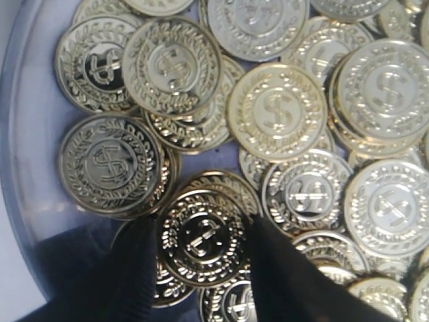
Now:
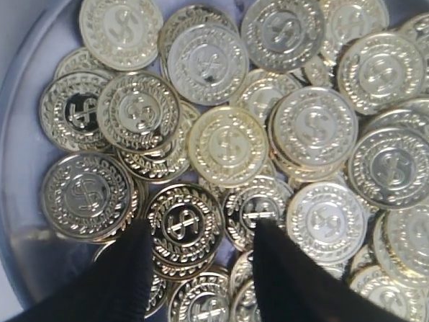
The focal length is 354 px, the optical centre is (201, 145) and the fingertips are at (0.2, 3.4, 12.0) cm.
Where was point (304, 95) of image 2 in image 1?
[378, 50]
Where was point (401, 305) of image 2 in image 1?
out of view
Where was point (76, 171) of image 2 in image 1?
[98, 135]
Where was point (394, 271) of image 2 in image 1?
out of view
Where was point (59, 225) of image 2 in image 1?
[78, 197]
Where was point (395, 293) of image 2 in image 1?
out of view
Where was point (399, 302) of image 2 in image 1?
out of view
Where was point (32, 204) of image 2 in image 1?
[48, 171]
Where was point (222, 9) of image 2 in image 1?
out of view
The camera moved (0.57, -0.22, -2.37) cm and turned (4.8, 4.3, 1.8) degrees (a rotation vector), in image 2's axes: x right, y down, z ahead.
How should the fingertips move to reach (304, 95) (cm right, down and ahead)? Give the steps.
Same point in image 1: (378, 50)
Lens distortion: small
With the camera's turn undone = (378, 50) rotated by (-4.8, -4.3, -1.8) degrees = (341, 79)
Disparity in x = 341 − 304 = 37 px
Pixels from centre = 341 − 201 = 140 px
Depth = (focal length × move right − pixels from centre × move ahead) / disparity = (354 × 0.57 − 140 × (-2.37)) / 37 = (201.78 − (-331.8)) / 37 = 533.58 / 37 = 14.4 cm
Right of the camera = (x − centre x) × depth / focal length = (304 − 201) × 14.4 / 354 = 4.2 cm
Down from the camera = (y − centre y) × depth / focal length = (95 − 145) × 14.4 / 354 = -2.0 cm
Offset = (right, down, depth) − fingertips = (4.2, -2.0, 14.4) − (0.2, 3.4, 12.0) = (4.0, -5.4, 2.4) cm
Between the fingers? no
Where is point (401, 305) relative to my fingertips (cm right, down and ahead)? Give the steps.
Same point in image 1: out of view, so can't triangulate
Depth ≈ 14.5 cm
Right of the camera = (x − centre x) × depth / focal length = (401 − 201) × 14.5 / 354 = 8.2 cm
Down from the camera = (y − centre y) × depth / focal length = (305 − 145) × 14.5 / 354 = 6.6 cm
Offset = (right, down, depth) − fingertips = (8.2, 6.6, 14.5) − (0.2, 3.4, 12.0) = (8.0, 3.2, 2.5) cm
Between the fingers? no
